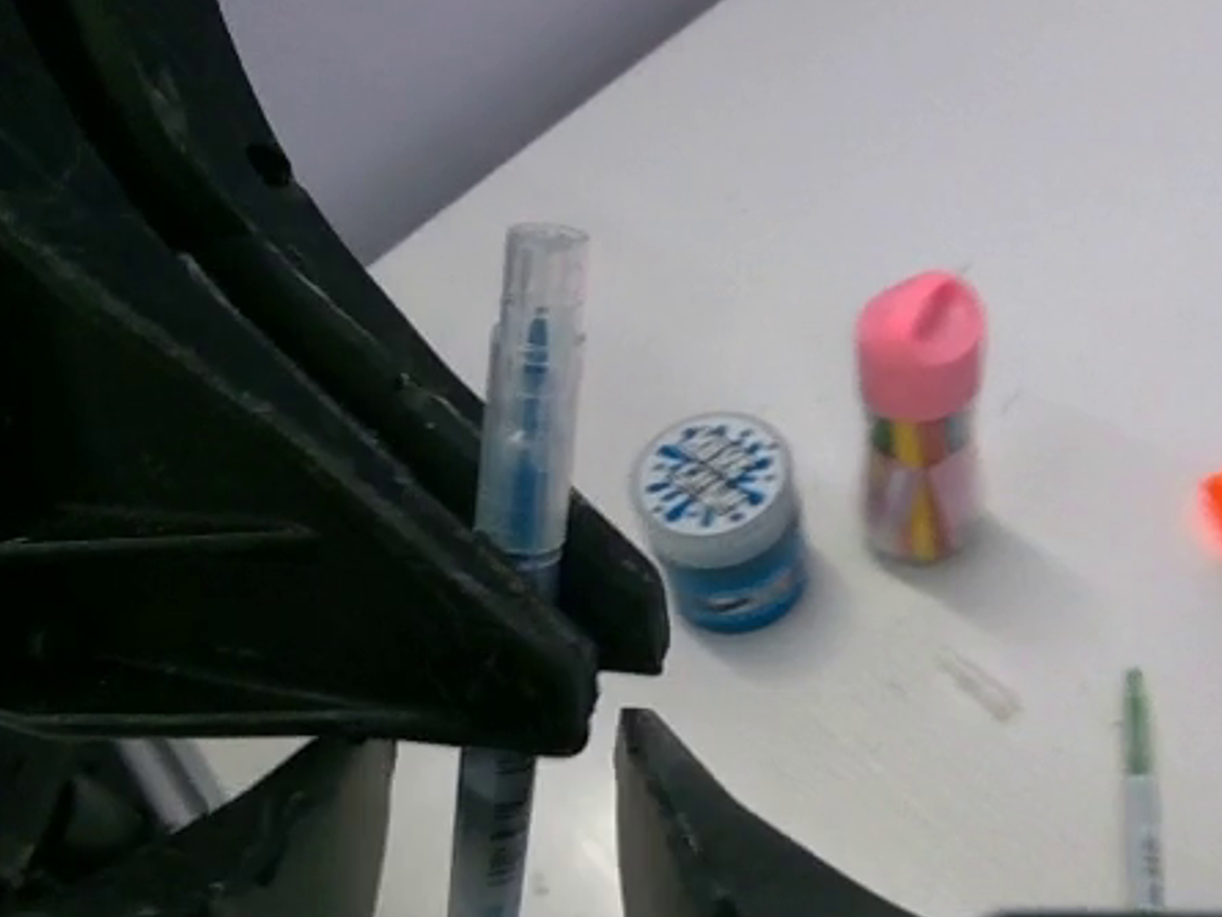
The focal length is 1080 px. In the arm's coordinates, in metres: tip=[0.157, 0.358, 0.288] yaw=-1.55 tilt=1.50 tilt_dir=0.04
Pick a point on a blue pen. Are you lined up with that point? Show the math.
Blue pen: at (525, 437)
Where the gripper would land if lowered straight down: (498, 734)
Gap right in the image ≈ 0.022 m
Gap up in the image ≈ 0.006 m
Image right, in the arm's axes = (cos(yaw), sin(yaw)) = (cos(-1.55), sin(-1.55)) = (0.021, -1.000)
Image up, in the arm's axes = (-sin(yaw), cos(yaw)) = (1.000, 0.021)
Move = gap right · image right + gap up · image up = 0.022 · (0.021, -1.000) + 0.006 · (1.000, 0.021) = (0.006, -0.022) m
Target = tip + move = (0.157, 0.358) + (0.006, -0.022) = (0.163, 0.336) m
Length of the move = √(0.006² + (-0.022)²) = 0.023 m
Lined up (within 0.02 m)? 0.023 ≥ 0.02, so no
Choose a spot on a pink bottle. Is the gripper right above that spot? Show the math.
Pink bottle: at (921, 330)
Where the gripper would land if lowered straight down: (498, 734)
Gap right in the image ≈ 0.090 m
Gap up in the image ≈ 0.205 m
Image right, in the arm's axes = (cos(yaw), sin(yaw)) = (cos(-1.55), sin(-1.55)) = (0.021, -1.000)
Image up, in the arm's axes = (-sin(yaw), cos(yaw)) = (1.000, 0.021)
Move = gap right · image right + gap up · image up = 0.090 · (0.021, -1.000) + 0.205 · (1.000, 0.021) = (0.207, -0.086) m
Target = tip + move = (0.157, 0.358) + (0.207, -0.086) = (0.364, 0.272) m
Length of the move = √(0.207² + (-0.086)²) = 0.224 m
Lined up (within 0.02 m)? 0.224 ≥ 0.02, so no
